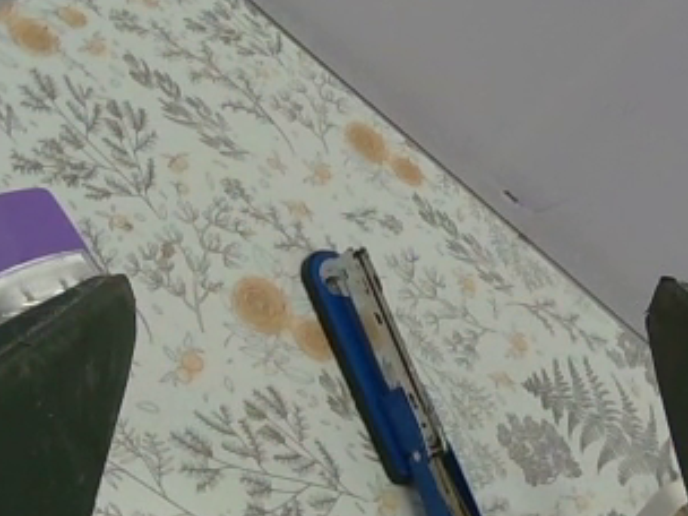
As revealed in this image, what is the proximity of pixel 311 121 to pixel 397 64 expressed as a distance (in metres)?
0.105

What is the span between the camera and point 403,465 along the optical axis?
52.6 centimetres

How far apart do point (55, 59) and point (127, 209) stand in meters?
0.114

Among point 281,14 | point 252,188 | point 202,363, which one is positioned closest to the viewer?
point 202,363

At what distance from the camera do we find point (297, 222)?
60.5cm

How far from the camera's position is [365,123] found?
2.331 ft

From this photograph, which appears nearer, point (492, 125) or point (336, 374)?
point (336, 374)

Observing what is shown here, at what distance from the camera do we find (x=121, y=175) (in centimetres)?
54.2

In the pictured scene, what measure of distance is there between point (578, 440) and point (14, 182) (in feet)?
1.368

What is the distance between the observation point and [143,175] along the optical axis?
0.551 metres

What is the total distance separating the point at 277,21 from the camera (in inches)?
28.52

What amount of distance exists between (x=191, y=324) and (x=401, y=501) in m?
0.159

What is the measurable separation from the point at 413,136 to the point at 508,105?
0.086 m

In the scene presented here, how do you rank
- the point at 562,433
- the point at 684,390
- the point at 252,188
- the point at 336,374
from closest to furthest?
1. the point at 684,390
2. the point at 336,374
3. the point at 252,188
4. the point at 562,433

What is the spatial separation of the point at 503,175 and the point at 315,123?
0.179 metres

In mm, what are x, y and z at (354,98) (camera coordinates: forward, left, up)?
(721, -9, 131)

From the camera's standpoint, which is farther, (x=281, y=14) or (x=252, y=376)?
(x=281, y=14)

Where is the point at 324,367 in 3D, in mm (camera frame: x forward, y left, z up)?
(549, 11, -66)

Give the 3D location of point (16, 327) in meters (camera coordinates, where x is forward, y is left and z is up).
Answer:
(0.120, 0.043, -0.009)

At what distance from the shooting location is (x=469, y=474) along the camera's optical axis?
567mm

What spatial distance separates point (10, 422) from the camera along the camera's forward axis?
108mm

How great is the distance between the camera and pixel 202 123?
60.7 cm

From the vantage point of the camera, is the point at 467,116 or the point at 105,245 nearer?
the point at 105,245
